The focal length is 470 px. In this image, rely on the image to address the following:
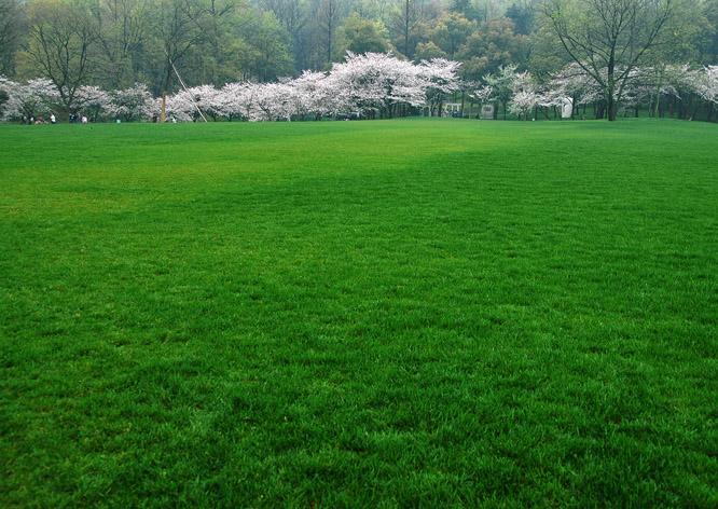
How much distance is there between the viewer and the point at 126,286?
5945 mm

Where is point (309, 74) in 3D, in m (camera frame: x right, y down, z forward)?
(-6.51, -23.83, 62.84)

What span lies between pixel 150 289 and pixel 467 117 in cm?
7408

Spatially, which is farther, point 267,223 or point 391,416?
point 267,223

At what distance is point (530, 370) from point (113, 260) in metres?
5.92

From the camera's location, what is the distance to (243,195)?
11648 millimetres

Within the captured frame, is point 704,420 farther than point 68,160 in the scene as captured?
No

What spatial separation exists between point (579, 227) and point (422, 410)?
662 centimetres

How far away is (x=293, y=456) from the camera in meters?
3.03

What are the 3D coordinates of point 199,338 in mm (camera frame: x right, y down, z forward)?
(-1555, 817, 4629)

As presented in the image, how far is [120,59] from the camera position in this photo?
61.9 metres

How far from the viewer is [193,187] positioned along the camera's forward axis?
41.9ft

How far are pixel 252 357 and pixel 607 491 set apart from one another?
286 cm

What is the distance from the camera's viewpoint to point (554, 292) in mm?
5723

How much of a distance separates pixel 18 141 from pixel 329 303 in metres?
25.6

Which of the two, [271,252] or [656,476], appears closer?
[656,476]

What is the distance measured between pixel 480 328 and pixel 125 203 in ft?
30.0

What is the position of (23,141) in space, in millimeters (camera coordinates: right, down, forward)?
(-16872, -5660, 23781)

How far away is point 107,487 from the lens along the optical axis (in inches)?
110

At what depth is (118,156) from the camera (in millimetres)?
19016

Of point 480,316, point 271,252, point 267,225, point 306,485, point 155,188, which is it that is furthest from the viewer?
point 155,188

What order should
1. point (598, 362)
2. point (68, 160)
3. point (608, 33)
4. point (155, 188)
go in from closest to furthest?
point (598, 362), point (155, 188), point (68, 160), point (608, 33)

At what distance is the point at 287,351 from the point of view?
14.2 ft
